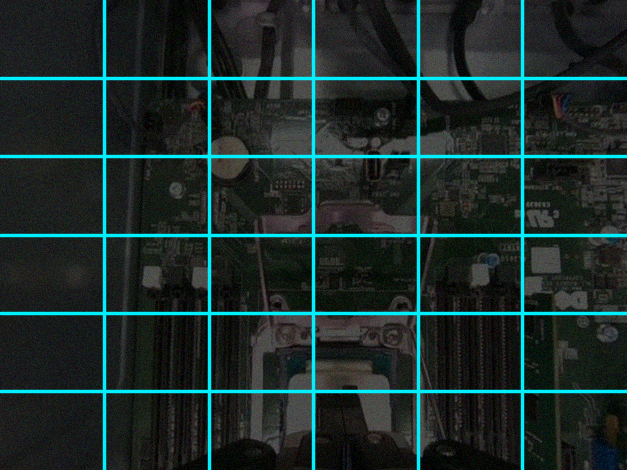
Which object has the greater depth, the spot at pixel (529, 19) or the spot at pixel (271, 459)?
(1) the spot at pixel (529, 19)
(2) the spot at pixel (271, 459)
1
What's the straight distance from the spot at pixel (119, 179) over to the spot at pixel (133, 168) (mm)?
13 mm
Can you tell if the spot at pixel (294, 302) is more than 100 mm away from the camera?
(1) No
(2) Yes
2
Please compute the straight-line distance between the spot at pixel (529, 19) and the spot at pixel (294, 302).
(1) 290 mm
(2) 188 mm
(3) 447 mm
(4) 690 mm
2
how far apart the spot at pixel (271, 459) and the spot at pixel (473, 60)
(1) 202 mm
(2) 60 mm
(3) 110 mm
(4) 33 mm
1
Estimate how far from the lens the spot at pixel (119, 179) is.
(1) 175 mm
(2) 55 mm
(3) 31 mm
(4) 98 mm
1
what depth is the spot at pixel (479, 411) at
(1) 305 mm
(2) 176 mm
2
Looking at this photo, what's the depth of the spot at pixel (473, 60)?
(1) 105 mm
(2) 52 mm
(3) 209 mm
3
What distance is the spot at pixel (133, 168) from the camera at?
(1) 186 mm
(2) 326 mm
1
